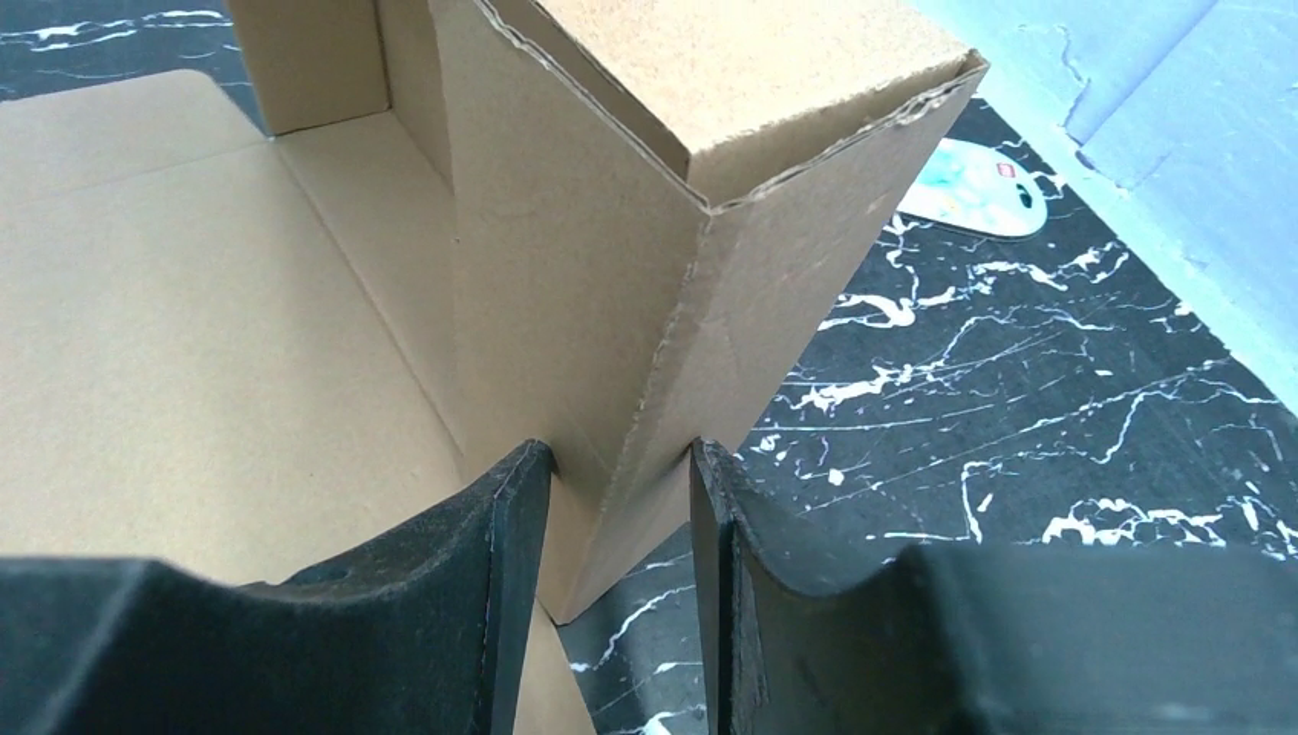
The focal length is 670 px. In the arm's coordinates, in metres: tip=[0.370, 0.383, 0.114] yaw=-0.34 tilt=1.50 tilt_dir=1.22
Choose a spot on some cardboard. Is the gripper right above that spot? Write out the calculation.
Cardboard: at (299, 328)
Going straight down, the gripper lands at: (615, 452)
Gap right in the image ≈ -0.115 m
Gap up in the image ≈ 0.095 m
Image right, in the arm's axes = (cos(yaw), sin(yaw)) = (cos(-0.34), sin(-0.34)) = (0.943, -0.333)
Image up, in the arm's axes = (-sin(yaw), cos(yaw)) = (0.333, 0.943)
Move = gap right × image right + gap up × image up = -0.115 × (0.943, -0.333) + 0.095 × (0.333, 0.943) = (-0.077, 0.128) m
Target = tip + move = (0.370, 0.383) + (-0.077, 0.128) = (0.293, 0.511) m
Distance to move = √((-0.077)² + 0.128²) = 0.149 m
Lined up (within 0.02 m)? 0.149 ≥ 0.02, so no
